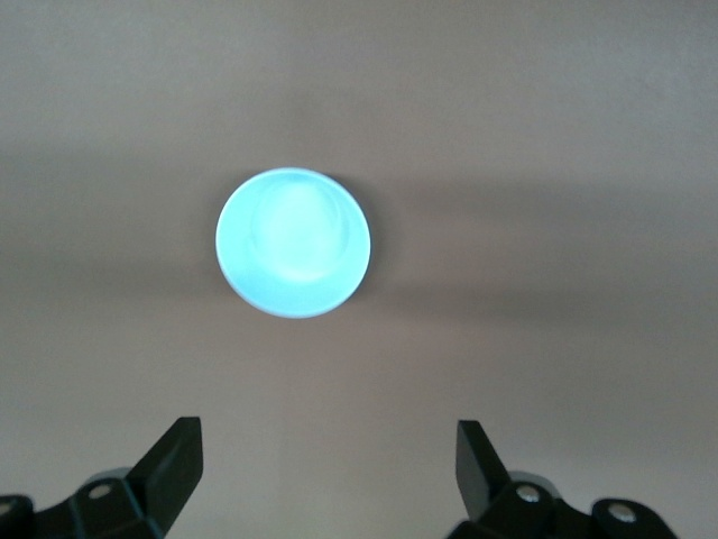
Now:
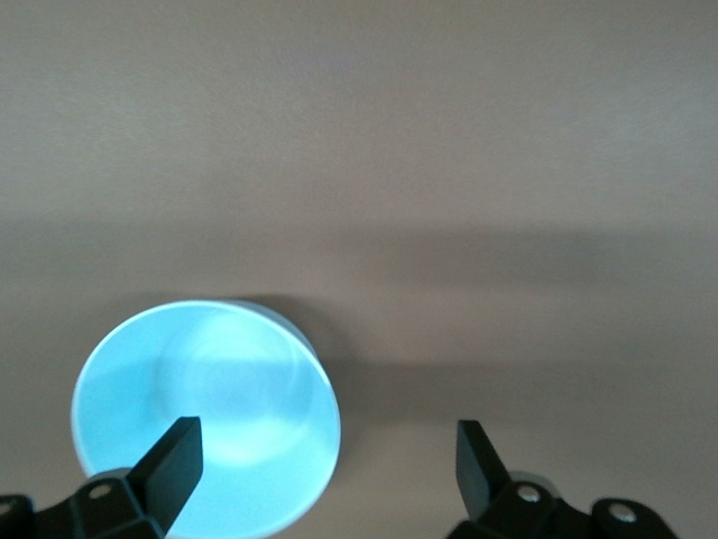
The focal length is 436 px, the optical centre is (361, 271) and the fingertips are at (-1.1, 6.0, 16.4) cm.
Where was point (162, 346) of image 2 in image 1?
[257, 203]
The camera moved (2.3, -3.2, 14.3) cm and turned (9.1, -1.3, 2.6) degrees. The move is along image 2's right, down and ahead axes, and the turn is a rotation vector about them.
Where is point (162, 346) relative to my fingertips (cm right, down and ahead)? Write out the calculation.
Same point in image 1: (257, 203)
Lens distortion: small
With the camera's turn undone = (257, 203) rotated by (-9.1, 1.3, -2.6) degrees = (267, 277)
Shift in x = 267 − 162 = 105 px
Pixels from centre = 267 − 361 = -94 px
Depth = (focal length × move right − pixels from centre × move ahead) / shift = (436 × 2.3 − (-94) × 14.3) / 105 = (1002.8 − (-1344.2)) / 105 = 2347 / 105 = 22.4 cm
Right of the camera = (x − centre x) × depth / focal length = (162 − 361) × 22.4 / 436 = -10.2 cm
Down from the camera = (y − centre y) × depth / focal length = (346 − 271) × 22.4 / 436 = 3.9 cm
Offset = (right, down, depth) − fingertips = (-10.2, 3.9, 22.4) − (-1.1, 6.0, 16.4) = (-9.1, -2.1, 6.0) cm
Would closing now pinch that exact spot? no
